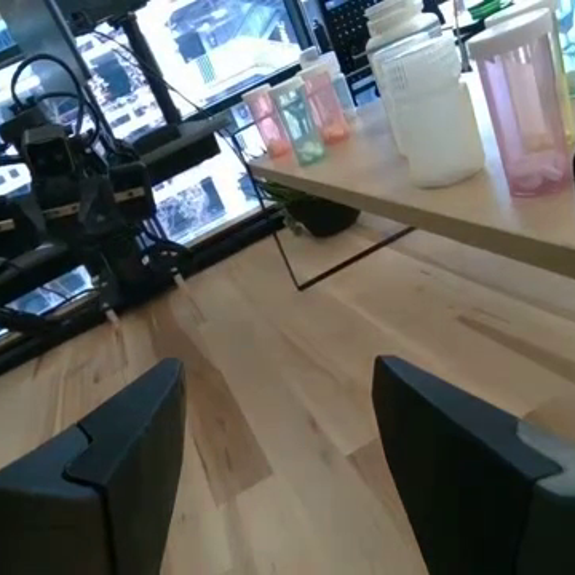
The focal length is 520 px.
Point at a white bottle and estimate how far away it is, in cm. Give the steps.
Location: (428, 104)
Edges: (412, 45), (450, 184)
Apparent span = √((450 − 412)² + (184 − 45)²) = 144 px
True span ≈ 6.3 cm
Distance = focal length × true span / apparent span = 520 × 6.3 / 144 = 22.8 cm
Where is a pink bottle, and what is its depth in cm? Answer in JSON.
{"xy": [510, 48], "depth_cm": 17.3}
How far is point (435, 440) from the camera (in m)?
0.079
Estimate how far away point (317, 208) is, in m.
0.651
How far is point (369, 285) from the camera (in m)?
0.510
